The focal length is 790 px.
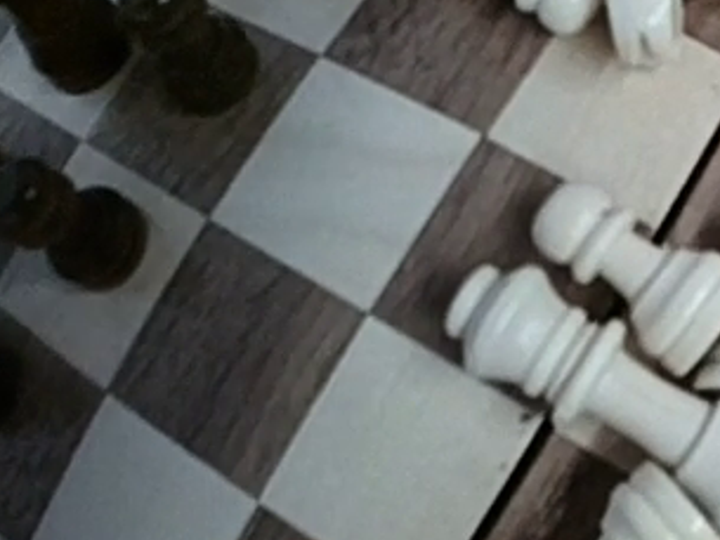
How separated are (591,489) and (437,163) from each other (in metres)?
0.051

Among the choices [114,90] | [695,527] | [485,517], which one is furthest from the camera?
[114,90]

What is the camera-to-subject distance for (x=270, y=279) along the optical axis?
0.116 m

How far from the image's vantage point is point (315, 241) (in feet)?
0.379

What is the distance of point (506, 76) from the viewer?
0.378 feet

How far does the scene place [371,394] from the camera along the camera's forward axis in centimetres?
10.8

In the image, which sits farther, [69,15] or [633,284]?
[69,15]

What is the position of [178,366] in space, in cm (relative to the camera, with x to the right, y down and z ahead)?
(-2.7, 1.4, 11.6)

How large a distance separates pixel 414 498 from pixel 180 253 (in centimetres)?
5.1

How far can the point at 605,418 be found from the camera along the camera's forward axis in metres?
0.091

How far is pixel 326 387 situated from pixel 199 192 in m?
0.037

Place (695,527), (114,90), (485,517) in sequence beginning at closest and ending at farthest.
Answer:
(695,527)
(485,517)
(114,90)

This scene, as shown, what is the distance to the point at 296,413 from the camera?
11.0cm

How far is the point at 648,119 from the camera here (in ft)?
0.358

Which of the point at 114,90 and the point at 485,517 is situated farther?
the point at 114,90

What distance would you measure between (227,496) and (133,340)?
28 millimetres

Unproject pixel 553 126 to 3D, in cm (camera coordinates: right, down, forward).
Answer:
(2.7, -2.1, 11.2)

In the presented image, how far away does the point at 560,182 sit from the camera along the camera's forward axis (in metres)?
0.109

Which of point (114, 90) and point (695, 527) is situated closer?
point (695, 527)

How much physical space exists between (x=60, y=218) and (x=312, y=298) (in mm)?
37

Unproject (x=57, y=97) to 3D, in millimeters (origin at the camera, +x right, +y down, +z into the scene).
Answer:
(-54, -31, 134)

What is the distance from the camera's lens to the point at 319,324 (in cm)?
11.2

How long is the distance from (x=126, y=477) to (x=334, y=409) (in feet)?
0.112
